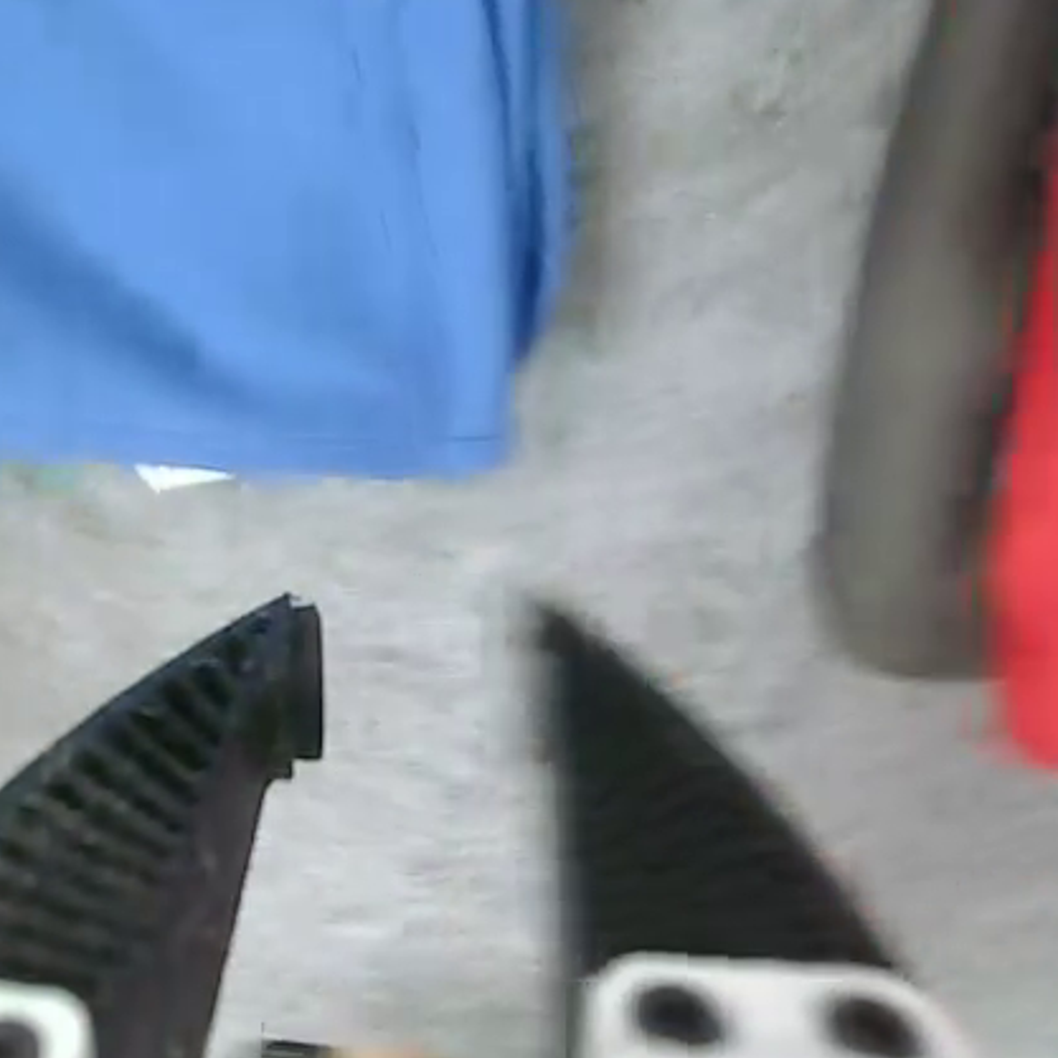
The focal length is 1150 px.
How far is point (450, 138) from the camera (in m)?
0.158
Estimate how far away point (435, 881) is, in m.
0.251
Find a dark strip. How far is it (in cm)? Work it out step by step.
Location: (937, 343)
Edges: (864, 256), (1026, 285)
Size in pixels = √((1026 - 864)² + (285 - 256)²) = 165 px
Physical size ≈ 2.3 cm
Distance from the camera = focal length · physical size / size in pixels = 1150 · 2.3 / 165 = 16.0 cm
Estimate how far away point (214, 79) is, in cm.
16.7
